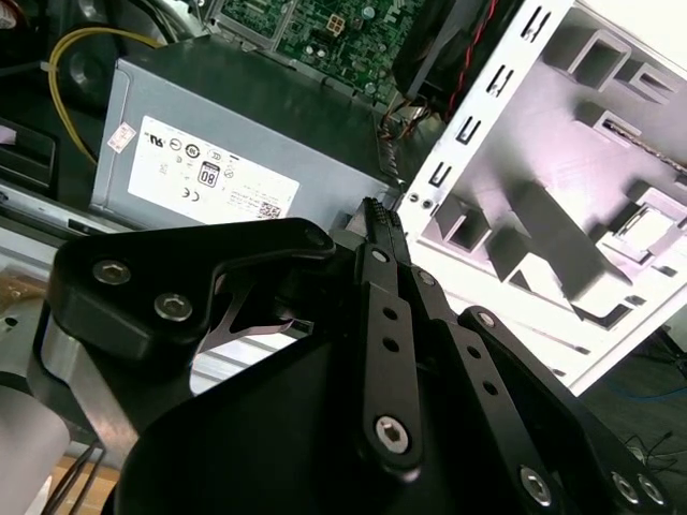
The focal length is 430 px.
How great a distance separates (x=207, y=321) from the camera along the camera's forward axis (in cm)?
7.7

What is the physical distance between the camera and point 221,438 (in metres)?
0.060

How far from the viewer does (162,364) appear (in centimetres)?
7.2

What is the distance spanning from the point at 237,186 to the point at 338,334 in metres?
0.138

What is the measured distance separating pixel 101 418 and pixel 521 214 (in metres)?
0.356

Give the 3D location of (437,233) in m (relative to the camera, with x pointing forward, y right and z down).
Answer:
(0.399, 0.089, -0.020)

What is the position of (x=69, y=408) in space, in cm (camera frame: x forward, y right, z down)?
(8.2, -5.3, 3.0)

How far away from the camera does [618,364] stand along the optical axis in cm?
163.6

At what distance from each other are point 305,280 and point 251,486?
62 millimetres

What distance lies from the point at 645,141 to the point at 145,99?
36.9 cm

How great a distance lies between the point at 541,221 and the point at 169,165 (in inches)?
10.76

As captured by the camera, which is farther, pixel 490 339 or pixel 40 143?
pixel 40 143

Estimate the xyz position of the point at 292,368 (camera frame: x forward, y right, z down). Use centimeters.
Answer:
(7.8, -0.9, 2.1)

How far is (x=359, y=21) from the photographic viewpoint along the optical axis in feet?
0.951

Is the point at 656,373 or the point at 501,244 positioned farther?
the point at 656,373

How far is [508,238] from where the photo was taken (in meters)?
0.389

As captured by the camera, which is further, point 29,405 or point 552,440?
point 29,405

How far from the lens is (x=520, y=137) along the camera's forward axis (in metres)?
0.347

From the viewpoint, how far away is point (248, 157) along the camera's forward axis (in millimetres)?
203

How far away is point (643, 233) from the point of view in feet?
1.222

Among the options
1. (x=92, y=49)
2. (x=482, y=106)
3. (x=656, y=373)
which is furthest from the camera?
(x=656, y=373)

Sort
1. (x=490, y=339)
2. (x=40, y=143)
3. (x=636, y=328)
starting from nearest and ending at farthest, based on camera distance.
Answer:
1. (x=490, y=339)
2. (x=40, y=143)
3. (x=636, y=328)

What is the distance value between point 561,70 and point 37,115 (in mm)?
381
